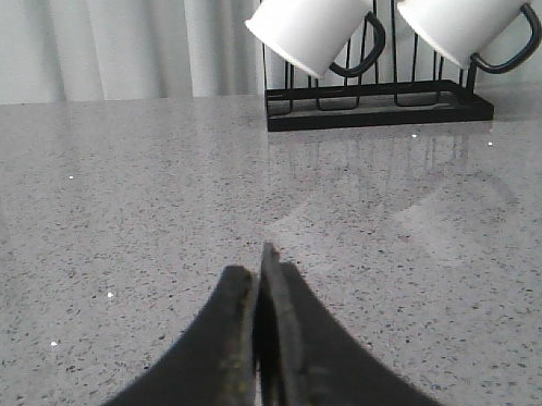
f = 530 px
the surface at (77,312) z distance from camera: 10.8 inches
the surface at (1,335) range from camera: 10.2 inches
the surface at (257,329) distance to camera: 4.4 inches
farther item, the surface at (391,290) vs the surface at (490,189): the surface at (490,189)
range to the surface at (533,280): 11.2 inches
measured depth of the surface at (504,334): 9.7 inches
